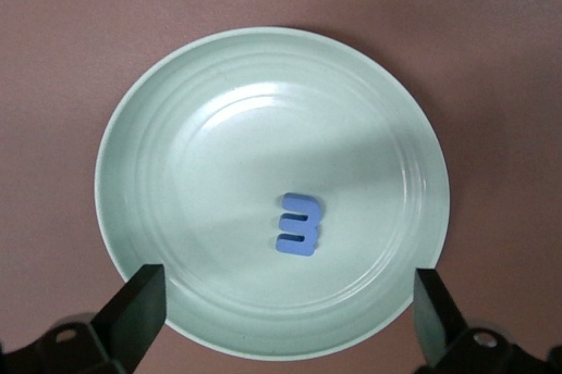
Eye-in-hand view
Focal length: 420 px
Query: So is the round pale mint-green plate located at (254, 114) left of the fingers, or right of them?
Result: left
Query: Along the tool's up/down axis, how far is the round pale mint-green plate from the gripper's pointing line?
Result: 6.3 cm up
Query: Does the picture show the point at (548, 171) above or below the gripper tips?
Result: above
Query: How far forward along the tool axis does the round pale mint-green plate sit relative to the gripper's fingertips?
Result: 9.1 cm
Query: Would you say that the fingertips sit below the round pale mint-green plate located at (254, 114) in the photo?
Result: yes
